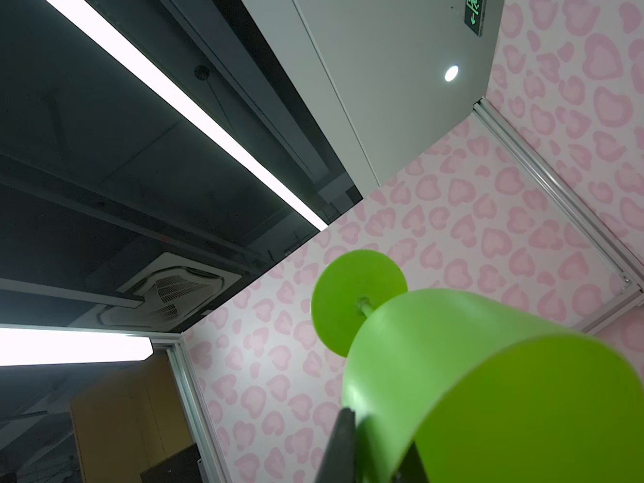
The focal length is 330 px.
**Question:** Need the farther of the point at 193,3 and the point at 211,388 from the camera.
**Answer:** the point at 193,3

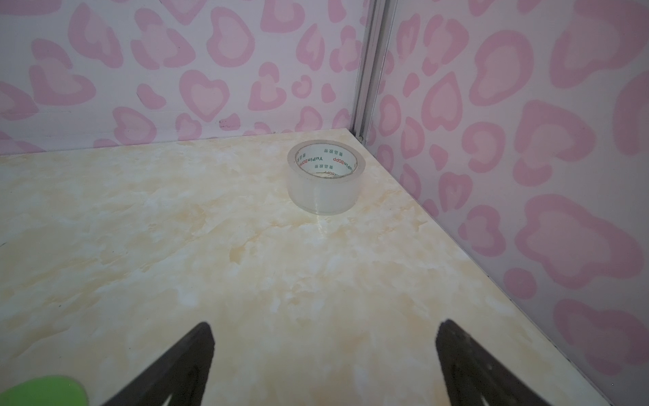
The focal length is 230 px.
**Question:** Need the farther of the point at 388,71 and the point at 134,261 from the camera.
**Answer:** the point at 388,71

